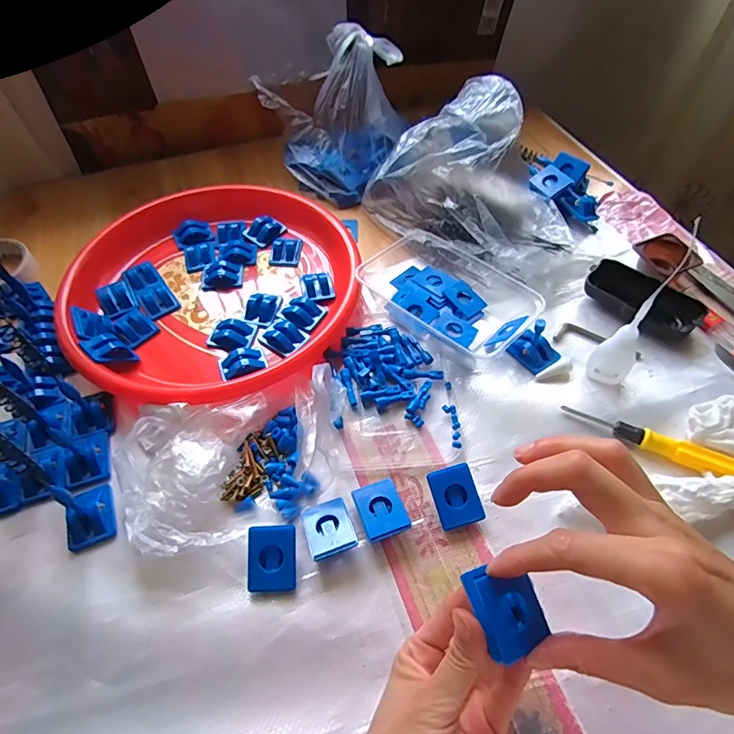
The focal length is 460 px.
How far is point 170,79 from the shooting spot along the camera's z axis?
24.94 inches

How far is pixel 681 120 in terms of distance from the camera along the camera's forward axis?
40.90 inches

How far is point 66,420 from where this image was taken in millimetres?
405

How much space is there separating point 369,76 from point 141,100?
13.26 inches

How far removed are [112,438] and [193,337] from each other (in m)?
0.121

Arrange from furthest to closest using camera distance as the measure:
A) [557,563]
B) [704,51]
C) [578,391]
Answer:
[704,51]
[578,391]
[557,563]

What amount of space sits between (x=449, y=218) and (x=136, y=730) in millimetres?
507

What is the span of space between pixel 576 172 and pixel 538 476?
0.485 meters

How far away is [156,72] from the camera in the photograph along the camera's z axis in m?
0.623

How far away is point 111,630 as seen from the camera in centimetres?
31.8

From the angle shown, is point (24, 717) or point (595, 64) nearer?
point (24, 717)

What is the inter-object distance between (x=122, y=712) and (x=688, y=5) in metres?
1.269

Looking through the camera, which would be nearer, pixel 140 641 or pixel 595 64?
pixel 140 641

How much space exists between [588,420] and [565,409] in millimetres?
21

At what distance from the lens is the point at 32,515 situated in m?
0.366

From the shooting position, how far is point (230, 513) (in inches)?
14.17

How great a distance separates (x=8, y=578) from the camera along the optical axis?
0.339 metres

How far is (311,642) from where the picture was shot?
309 millimetres

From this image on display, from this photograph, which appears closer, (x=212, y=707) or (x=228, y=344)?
(x=212, y=707)

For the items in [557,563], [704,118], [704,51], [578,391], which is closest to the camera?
[557,563]

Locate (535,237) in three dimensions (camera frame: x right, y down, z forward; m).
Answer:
(0.186, -0.143, 0.507)

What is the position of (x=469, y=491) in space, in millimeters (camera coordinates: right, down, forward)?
(79, 96, 353)

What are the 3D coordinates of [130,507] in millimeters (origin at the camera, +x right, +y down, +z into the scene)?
(-177, 105, 342)
